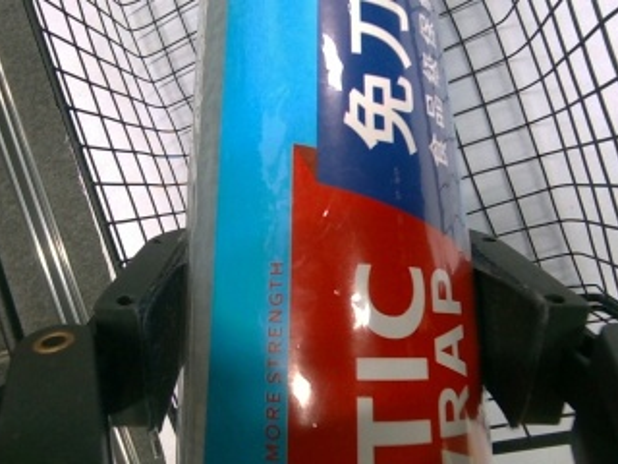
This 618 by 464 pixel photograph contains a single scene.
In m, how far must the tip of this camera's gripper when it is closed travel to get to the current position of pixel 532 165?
0.107

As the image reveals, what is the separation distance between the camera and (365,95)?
0.220 ft

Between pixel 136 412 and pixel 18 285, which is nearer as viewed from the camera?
pixel 136 412

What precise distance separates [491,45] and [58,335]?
17.5 centimetres

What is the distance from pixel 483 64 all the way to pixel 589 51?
35mm

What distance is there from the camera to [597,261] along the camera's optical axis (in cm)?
16.7

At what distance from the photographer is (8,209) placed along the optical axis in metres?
0.987

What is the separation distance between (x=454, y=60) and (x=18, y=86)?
1138mm

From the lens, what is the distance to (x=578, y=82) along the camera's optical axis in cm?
16.2

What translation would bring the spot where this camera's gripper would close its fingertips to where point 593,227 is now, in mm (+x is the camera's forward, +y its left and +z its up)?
(52, -107, 9)

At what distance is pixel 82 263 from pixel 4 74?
0.502 meters

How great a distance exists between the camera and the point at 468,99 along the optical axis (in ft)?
0.560

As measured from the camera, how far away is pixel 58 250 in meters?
0.975

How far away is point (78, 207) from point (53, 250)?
5.04 inches

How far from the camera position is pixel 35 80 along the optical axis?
3.122 feet

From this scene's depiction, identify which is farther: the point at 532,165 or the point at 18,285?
the point at 18,285

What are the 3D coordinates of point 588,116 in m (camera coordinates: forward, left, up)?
(0.161, -0.102, 0.042)

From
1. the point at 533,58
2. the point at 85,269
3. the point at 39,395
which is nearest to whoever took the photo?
the point at 39,395

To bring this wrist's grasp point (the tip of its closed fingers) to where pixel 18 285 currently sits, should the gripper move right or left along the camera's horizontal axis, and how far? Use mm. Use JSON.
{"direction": "left", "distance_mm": 736}

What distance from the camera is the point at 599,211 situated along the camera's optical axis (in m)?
0.164

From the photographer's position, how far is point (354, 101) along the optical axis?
2.62 inches

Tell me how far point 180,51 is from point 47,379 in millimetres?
183

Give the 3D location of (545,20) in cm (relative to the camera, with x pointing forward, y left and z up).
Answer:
(15.4, -8.3, 7.5)

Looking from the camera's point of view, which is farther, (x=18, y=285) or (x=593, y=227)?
(x=18, y=285)

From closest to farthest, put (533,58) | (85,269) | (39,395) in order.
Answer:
(39,395) → (533,58) → (85,269)

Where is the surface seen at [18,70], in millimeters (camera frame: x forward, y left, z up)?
(959, 705, 392)

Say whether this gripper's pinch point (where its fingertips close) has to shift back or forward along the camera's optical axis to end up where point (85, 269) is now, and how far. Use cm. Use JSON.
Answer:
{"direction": "forward", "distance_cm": 85.8}
